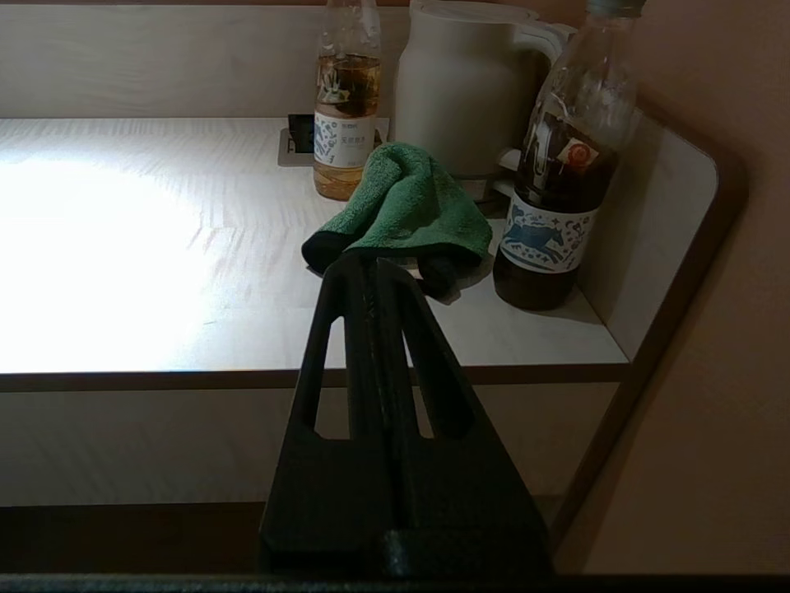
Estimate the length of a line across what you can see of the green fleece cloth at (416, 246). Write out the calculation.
Actual span ≈ 11.1 cm
Edges: (351, 197), (458, 277)
Span in pixels = √((458 − 351)² + (277 − 197)²) = 134 px
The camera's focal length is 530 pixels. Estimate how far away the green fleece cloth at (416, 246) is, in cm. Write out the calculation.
Depth = focal length × actual span ÷ span in pixels = 530 × 11.1 ÷ 134 = 43.9 cm
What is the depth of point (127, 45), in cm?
71.0
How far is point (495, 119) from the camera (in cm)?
49.2
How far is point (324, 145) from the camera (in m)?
0.552
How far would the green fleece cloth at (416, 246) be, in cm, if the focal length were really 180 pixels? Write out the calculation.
Depth = focal length × actual span ÷ span in pixels = 180 × 11.1 ÷ 134 = 14.9 cm
